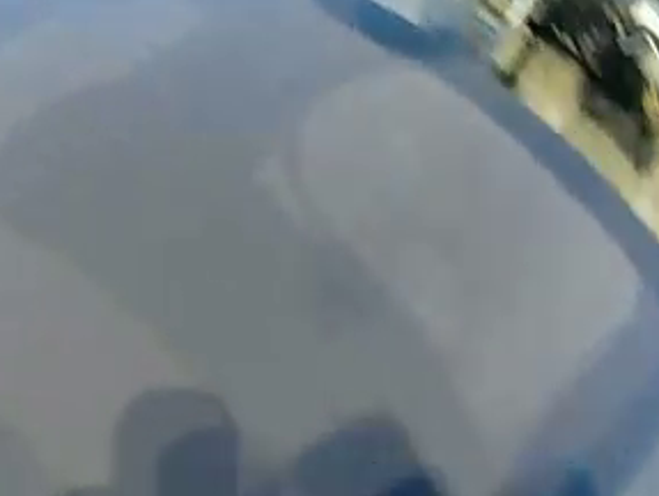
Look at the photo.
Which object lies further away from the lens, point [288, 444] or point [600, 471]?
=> Point [600, 471].
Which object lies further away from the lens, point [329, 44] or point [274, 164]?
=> Point [329, 44].
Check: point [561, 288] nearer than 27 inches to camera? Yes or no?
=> Yes.
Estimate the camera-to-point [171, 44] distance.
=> 14.6 inches.
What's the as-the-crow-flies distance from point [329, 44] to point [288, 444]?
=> 13.0 inches.
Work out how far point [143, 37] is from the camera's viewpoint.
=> 14.6 inches.
